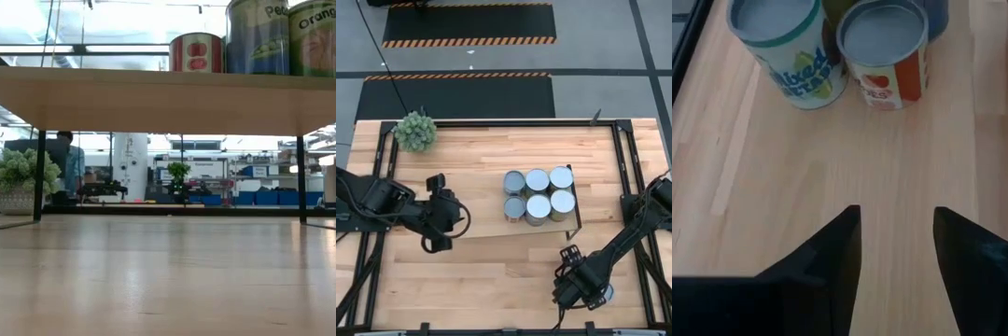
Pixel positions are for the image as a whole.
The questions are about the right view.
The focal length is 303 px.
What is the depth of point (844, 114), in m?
0.26
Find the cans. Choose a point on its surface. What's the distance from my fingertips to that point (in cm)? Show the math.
Where the fingertips would meet: at (903, 223), depth ≈ 11.0 cm
Cans: at (883, 51), depth ≈ 20.8 cm
Forward = object depth − fingertip depth = 20.8 − 11.0 = 9.8 cm
Right of the fingertips ≈ -0.5 cm
Down from the fingertips ≈ -10.1 cm
Total distance = √(forward² + right² + down²) = √(9.8² + (-0.5)² + (-10.1)²) = 14.1 cm
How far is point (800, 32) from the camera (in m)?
0.19
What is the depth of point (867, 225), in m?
0.22
